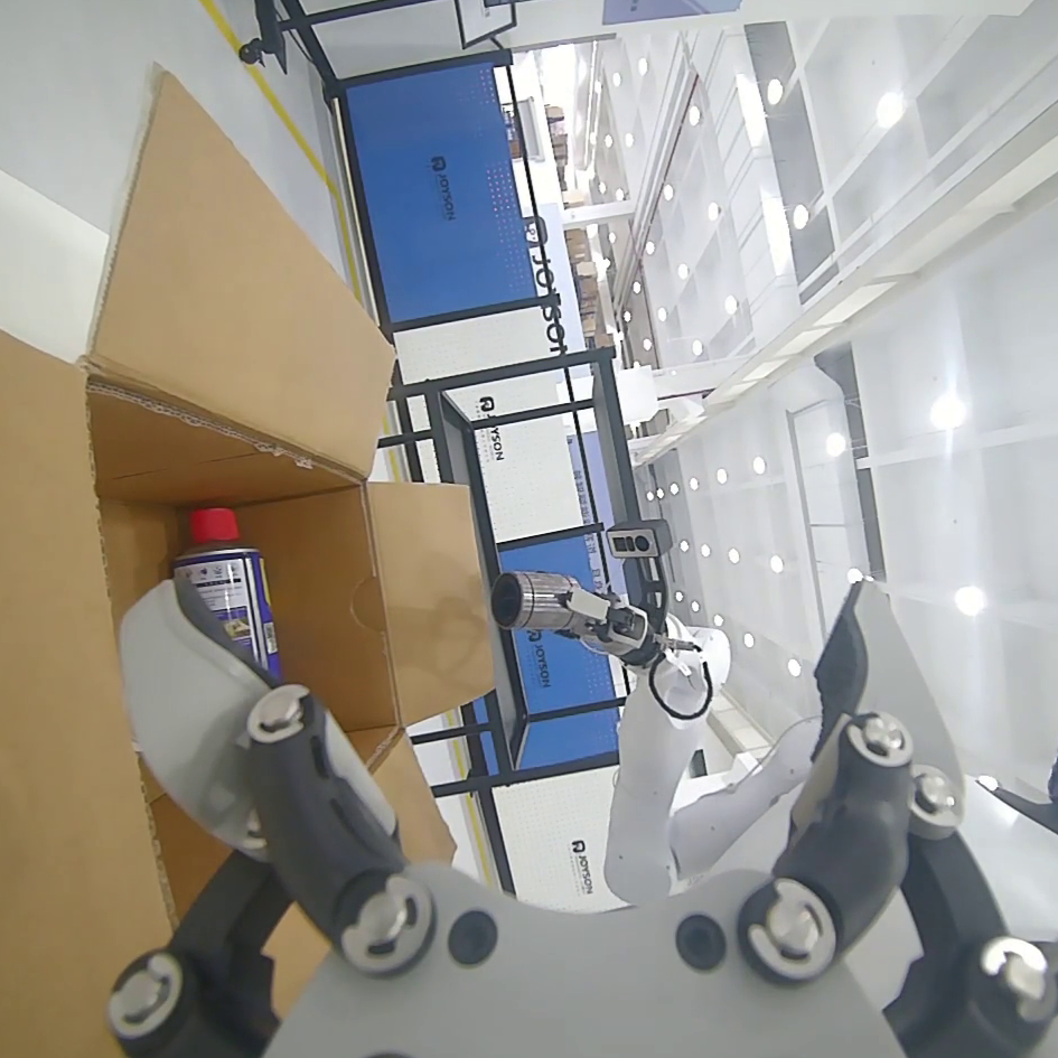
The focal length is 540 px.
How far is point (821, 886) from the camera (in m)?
0.064
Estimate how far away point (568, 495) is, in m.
3.324
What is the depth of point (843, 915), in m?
0.062
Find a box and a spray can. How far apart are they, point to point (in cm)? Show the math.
Box: at (233, 377), depth ≈ 26.7 cm
Spray can: at (228, 574), depth ≈ 41.7 cm
Gap in the image plane ≈ 14.7 cm
Depth gap = 41.7 - 26.7 = 15.0 cm
Distance = sqrt(gap in the image plane^2 + depth gap^2) = sqrt(14.7^2 + 15.0^2) = 21.0 cm
